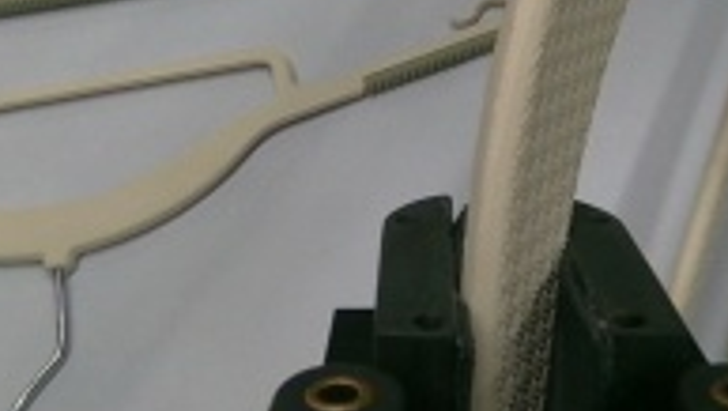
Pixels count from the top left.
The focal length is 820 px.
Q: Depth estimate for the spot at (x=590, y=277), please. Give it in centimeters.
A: about 8.6 cm
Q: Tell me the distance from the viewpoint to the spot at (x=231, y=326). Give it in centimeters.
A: about 23.0 cm
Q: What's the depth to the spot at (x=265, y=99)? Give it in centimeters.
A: about 28.0 cm
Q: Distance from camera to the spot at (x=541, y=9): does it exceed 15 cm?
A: no
